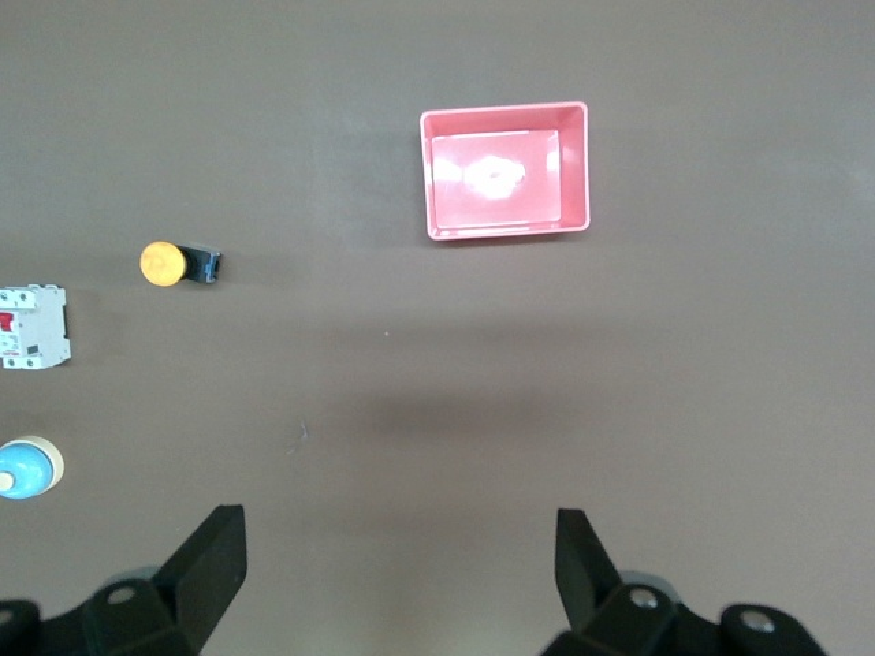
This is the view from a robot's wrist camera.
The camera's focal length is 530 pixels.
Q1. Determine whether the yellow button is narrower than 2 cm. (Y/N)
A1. N

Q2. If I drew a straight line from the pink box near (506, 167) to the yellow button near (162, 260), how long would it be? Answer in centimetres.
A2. About 33.1 cm.

